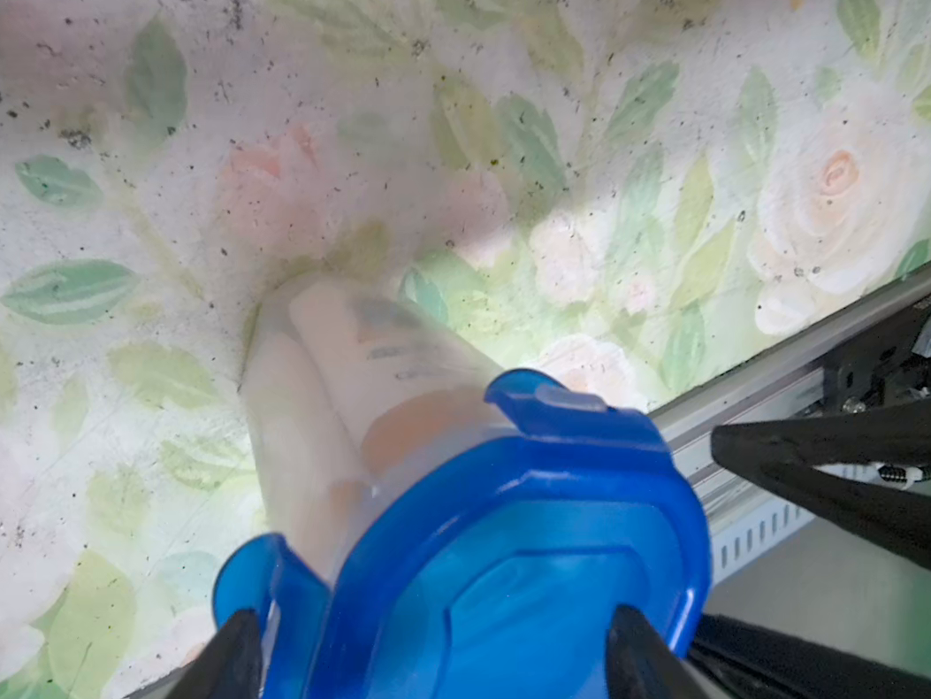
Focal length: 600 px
Q: distance gripper fingertips→the lid seen at <493, 620>? Give it in cm.
A: 1.6 cm
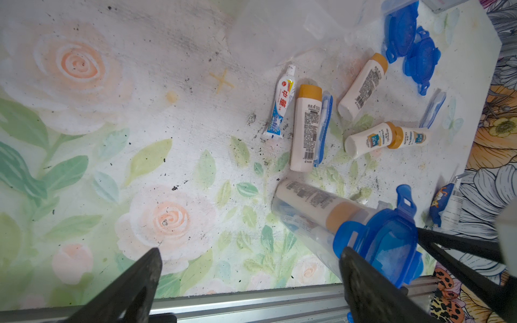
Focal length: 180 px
Q: distance gripper fingertips→the toiletry kit cup seen at <305, 212>? Give it in cm.
A: 13.4 cm
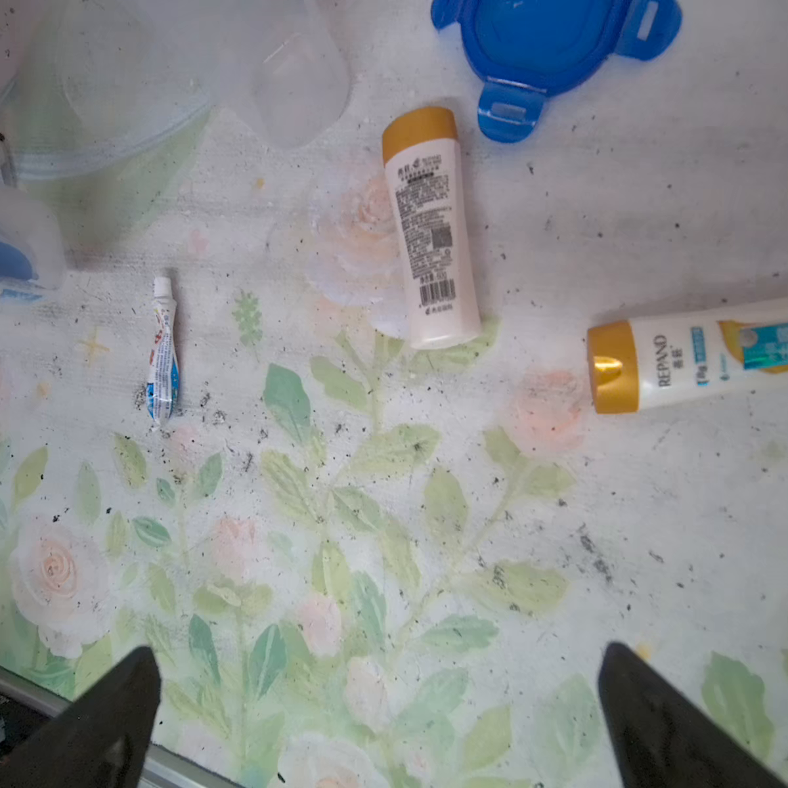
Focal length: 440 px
Q: distance gripper fingertips→the small tube? Give it in cm.
A: 27.3 cm
